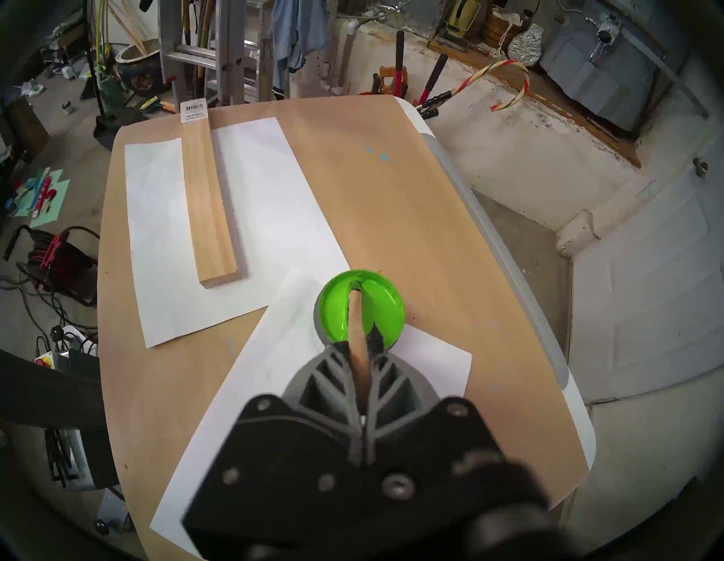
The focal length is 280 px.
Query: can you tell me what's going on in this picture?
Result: a robot gripper is holding a wooden stick over a round container of bright green paint on a table with white paper and a wooden plank, in a cluttered workshop-like room.
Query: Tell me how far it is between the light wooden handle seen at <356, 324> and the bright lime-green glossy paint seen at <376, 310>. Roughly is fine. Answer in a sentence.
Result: A string stretched from the light wooden handle seen at <356, 324> to the bright lime-green glossy paint seen at <376, 310> would measure 3 inches.
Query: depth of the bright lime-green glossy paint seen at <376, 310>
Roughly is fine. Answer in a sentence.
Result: From the look of it, the bright lime-green glossy paint seen at <376, 310> is 9 inches from the camera.
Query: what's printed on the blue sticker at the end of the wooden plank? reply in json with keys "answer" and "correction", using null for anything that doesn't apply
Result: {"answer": null, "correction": "the sticker on the end of the plank is white, not blue"}
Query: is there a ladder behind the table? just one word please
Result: yes
